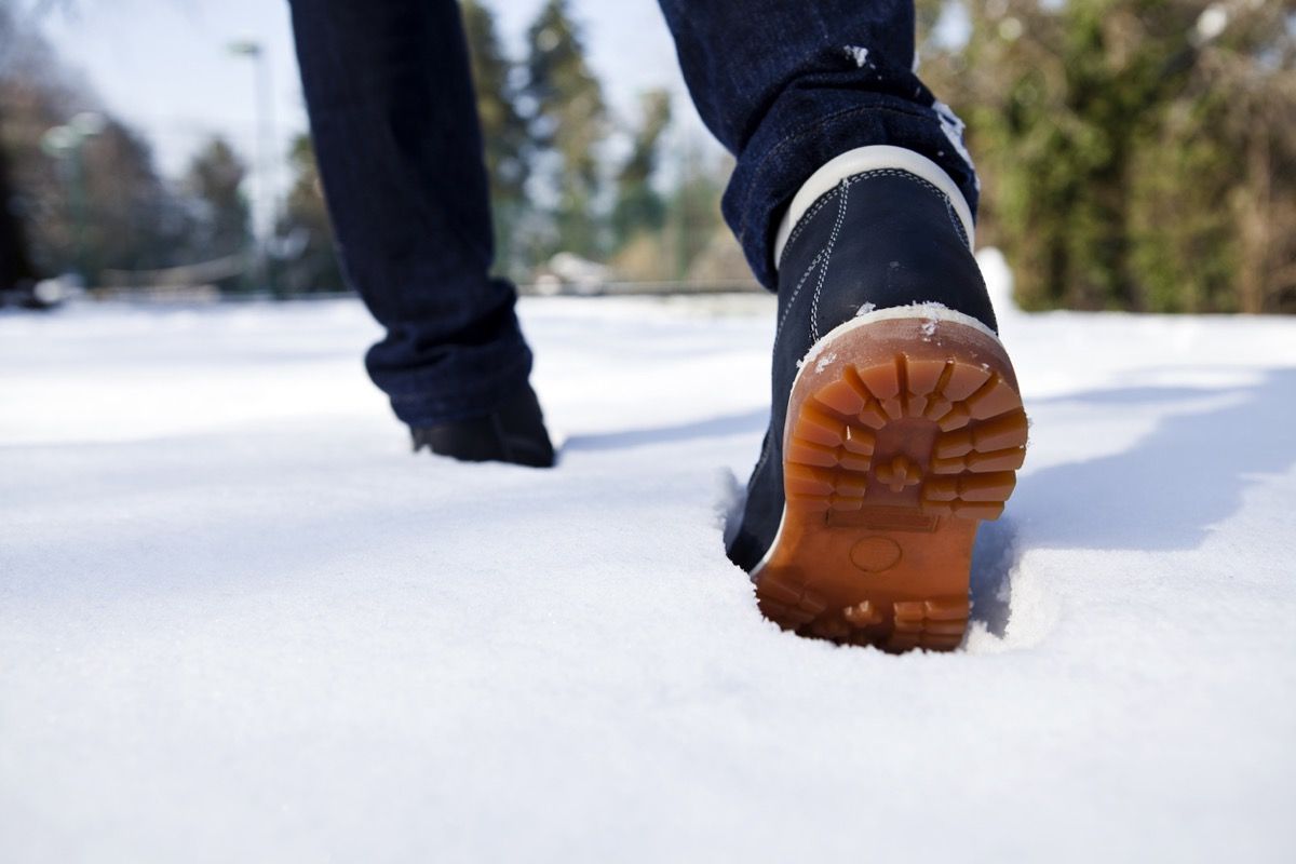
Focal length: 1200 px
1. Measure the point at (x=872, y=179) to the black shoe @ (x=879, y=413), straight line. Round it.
12 cm.
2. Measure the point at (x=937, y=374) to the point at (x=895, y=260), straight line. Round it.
6 cm.
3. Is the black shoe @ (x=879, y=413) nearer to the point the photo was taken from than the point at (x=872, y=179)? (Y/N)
Y.
